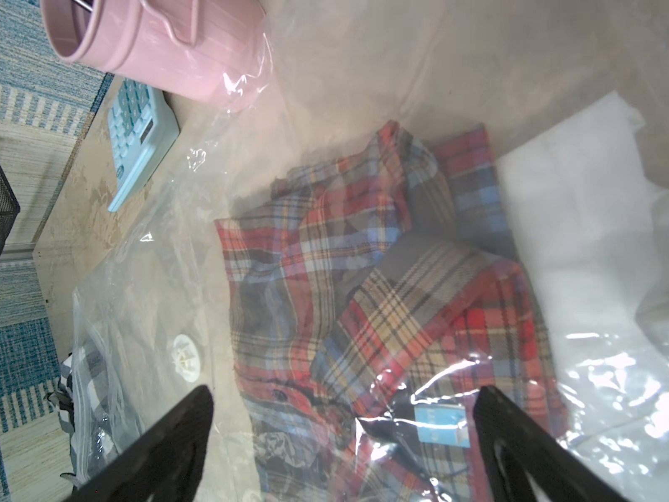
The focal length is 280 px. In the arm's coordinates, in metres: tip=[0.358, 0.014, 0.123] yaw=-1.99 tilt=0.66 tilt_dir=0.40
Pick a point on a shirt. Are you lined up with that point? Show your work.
Shirt: pixel (384, 312)
Going straight down, the gripper lands at: (405, 346)
Gap right in the picture ≈ -0.013 m
Gap up in the picture ≈ 0.015 m
Picture right, in the arm's axes = (cos(yaw), sin(yaw)) = (cos(-1.99), sin(-1.99)) = (-0.407, -0.913)
Picture up, in the arm's axes = (-sin(yaw), cos(yaw)) = (0.913, -0.407)
Move = gap right × picture right + gap up × picture up = -0.013 × (-0.407, -0.913) + 0.015 × (0.913, -0.407) = (0.019, 0.006) m
Target = tip + move = (0.358, 0.014) + (0.019, 0.006) = (0.377, 0.020) m
Distance to move = √(0.019² + 0.006²) = 0.01992 m
Lined up (within 0.02 m)? 0.01992 < 0.02, so yes
